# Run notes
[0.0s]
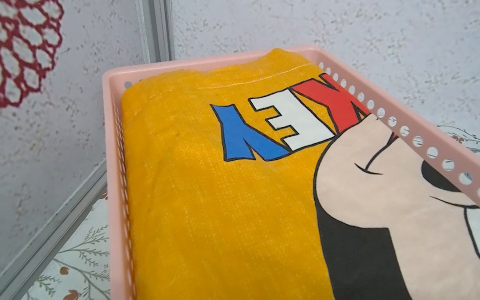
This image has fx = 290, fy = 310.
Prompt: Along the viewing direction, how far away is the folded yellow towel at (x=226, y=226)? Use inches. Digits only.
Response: 6.0

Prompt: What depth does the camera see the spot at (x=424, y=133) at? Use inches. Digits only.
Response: 8.9

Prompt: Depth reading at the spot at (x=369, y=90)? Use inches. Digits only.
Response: 10.8

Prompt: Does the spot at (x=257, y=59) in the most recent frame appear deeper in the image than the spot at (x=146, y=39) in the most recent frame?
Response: No

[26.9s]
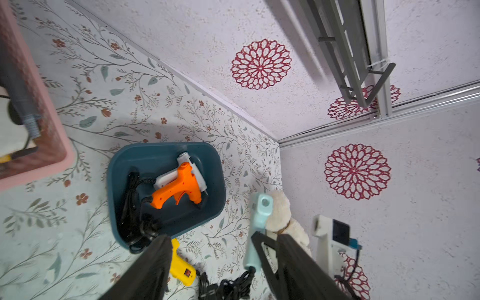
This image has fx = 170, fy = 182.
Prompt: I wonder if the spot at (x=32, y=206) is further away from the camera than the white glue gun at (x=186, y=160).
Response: No

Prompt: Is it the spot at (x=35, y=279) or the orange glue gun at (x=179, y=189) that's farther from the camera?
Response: orange glue gun at (x=179, y=189)

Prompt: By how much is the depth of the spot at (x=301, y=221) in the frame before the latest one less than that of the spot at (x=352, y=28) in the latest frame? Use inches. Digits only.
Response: 6.4

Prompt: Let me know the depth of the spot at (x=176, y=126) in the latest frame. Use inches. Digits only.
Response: 16.6

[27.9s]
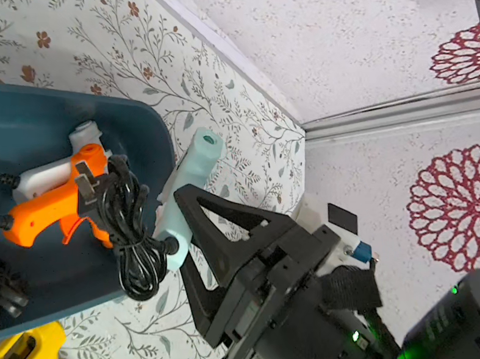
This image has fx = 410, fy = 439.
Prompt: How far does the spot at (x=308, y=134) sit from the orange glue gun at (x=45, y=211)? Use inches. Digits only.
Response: 27.6

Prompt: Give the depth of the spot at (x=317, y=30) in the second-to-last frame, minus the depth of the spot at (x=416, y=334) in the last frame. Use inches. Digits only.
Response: 2.7

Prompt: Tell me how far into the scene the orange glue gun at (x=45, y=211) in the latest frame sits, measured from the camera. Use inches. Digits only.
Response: 12.1

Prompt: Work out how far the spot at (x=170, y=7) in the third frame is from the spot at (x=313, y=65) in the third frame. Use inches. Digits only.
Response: 11.5

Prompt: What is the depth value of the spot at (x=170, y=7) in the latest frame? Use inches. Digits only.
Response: 20.5

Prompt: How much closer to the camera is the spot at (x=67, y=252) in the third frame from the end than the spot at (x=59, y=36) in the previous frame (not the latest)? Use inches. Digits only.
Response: 2.6

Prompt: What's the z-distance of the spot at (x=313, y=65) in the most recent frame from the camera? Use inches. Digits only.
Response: 28.3

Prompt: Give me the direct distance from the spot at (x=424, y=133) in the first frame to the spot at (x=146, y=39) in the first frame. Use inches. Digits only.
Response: 14.6

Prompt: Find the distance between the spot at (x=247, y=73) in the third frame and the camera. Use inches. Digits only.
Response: 26.3

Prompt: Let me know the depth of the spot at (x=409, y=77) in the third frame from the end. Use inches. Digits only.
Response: 15.3

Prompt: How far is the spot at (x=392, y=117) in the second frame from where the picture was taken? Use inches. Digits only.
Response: 24.6

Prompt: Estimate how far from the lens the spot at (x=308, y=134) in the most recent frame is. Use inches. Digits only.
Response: 36.6

